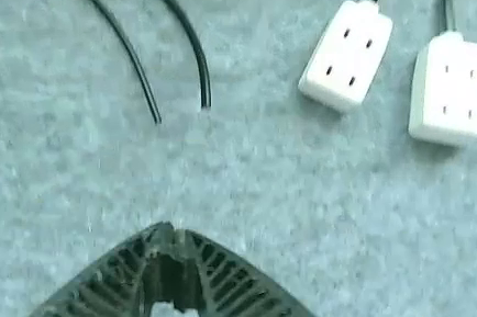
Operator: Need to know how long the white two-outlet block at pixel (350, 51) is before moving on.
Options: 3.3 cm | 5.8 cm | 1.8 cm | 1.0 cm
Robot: 5.8 cm
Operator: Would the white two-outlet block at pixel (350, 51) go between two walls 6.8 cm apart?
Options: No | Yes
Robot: Yes
